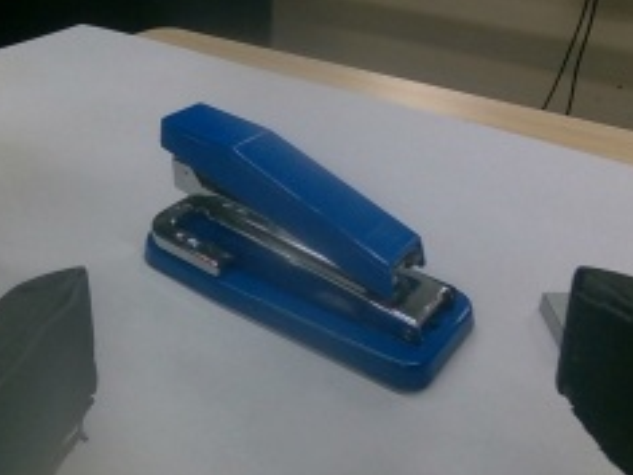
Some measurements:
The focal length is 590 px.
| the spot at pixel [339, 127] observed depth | 14.2 inches |
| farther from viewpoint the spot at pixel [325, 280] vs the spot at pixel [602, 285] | the spot at pixel [325, 280] |
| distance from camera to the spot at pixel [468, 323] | 8.2 inches |
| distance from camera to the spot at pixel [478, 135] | 13.8 inches |
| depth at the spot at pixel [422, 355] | 7.5 inches |
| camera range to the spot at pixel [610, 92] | 52.0 inches |
